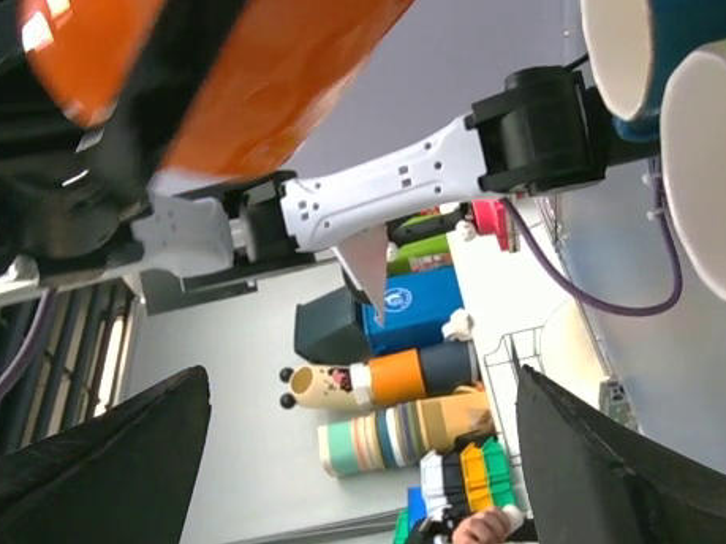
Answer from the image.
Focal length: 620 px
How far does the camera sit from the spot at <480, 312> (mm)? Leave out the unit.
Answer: 2741
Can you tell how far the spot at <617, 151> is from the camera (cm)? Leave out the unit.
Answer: 44.6
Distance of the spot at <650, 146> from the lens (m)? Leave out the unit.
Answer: 0.449
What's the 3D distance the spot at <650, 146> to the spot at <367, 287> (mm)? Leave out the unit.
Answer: 570
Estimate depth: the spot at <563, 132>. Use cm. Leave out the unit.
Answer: 42.8
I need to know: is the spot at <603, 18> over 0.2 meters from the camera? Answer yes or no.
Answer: Yes
